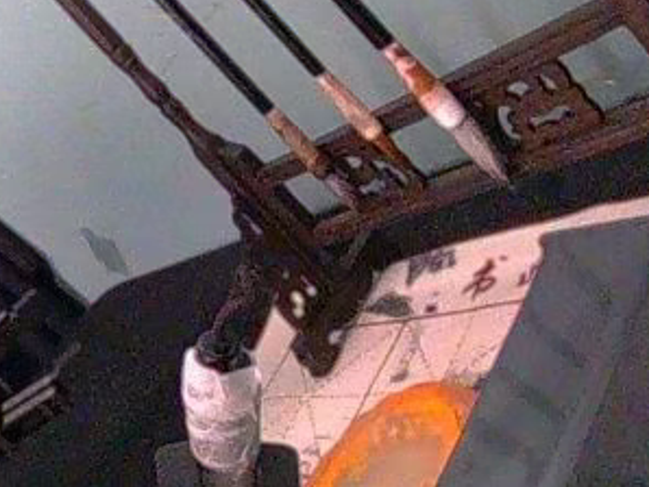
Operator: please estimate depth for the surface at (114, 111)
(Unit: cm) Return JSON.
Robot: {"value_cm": 73}
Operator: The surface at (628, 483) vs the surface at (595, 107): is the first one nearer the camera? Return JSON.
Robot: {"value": true}
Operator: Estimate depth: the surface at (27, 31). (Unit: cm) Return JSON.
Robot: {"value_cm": 70}
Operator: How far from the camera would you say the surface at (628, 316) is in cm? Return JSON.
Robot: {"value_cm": 27}
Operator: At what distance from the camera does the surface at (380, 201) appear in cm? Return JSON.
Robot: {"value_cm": 44}
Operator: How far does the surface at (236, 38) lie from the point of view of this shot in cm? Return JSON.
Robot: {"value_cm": 58}
